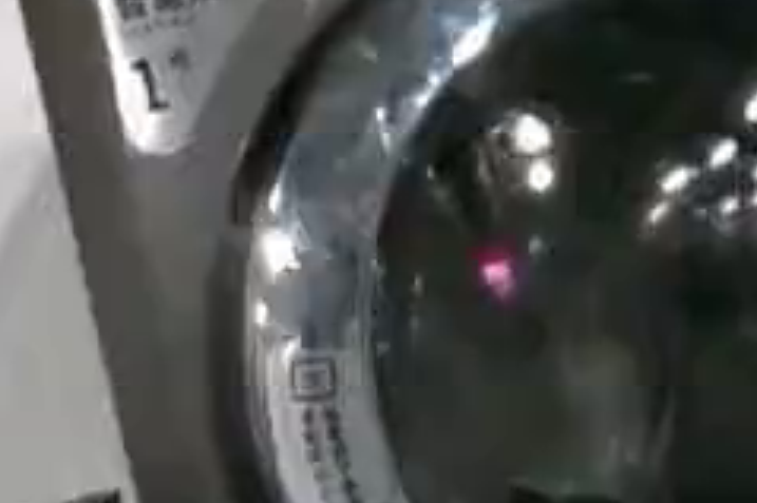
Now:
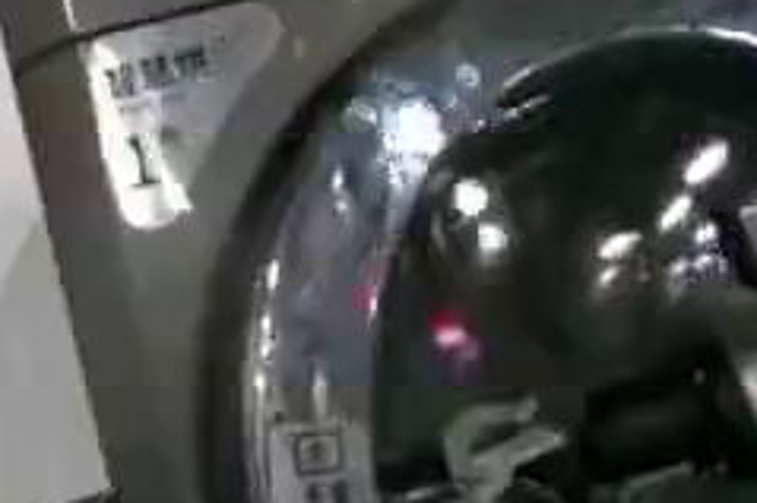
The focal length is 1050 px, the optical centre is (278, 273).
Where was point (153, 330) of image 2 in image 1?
[161, 259]
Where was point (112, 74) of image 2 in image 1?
out of view
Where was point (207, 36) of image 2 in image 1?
out of view
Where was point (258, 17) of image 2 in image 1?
out of view
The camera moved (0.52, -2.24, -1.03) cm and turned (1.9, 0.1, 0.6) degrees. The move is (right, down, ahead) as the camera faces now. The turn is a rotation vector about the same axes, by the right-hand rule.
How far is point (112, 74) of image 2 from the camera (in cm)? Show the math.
In image 1: out of view, so can't triangulate
Estimated depth: about 65.4 cm
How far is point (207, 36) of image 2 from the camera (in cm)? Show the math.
In image 1: out of view, so can't triangulate
Estimated depth: about 66.0 cm
